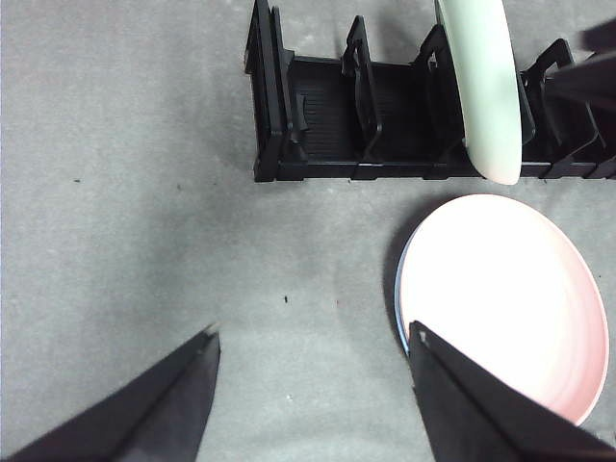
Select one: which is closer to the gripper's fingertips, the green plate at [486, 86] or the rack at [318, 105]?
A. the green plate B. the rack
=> A
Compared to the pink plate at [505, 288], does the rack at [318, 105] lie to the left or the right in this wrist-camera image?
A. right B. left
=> B
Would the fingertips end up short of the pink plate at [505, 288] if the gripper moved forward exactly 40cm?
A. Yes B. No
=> B
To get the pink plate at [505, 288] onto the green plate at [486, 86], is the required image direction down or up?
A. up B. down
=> A
